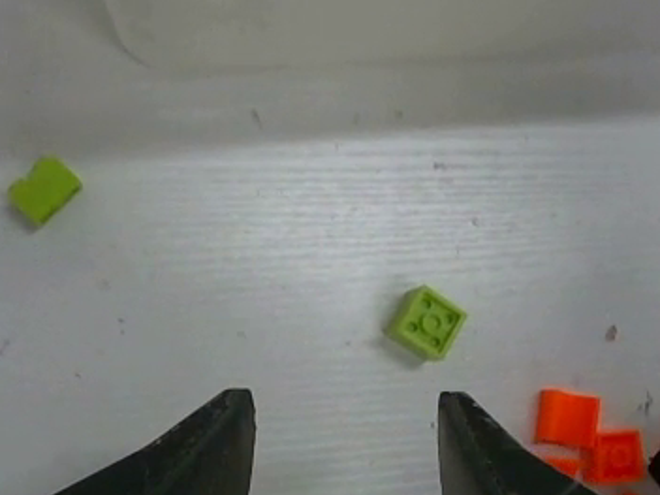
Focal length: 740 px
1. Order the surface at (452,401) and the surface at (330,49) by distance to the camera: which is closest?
the surface at (452,401)
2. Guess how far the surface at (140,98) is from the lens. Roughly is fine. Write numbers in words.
eight inches
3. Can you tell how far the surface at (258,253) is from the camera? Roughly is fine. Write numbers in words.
eight inches
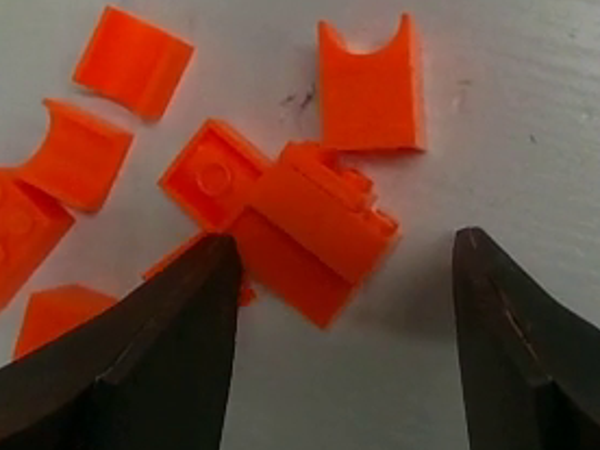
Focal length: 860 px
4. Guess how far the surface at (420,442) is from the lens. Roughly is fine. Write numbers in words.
six inches
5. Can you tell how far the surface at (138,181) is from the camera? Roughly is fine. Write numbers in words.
seven inches
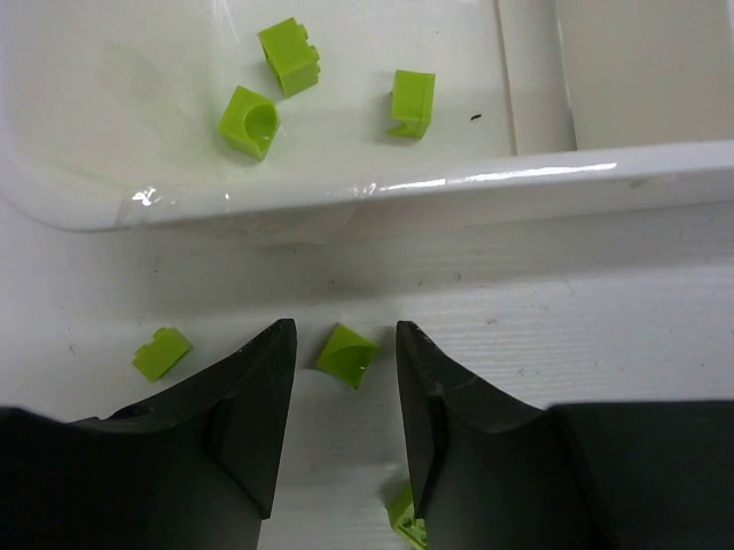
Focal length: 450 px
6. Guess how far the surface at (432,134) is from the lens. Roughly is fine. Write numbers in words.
six inches
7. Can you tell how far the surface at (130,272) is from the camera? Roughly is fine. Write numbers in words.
six inches
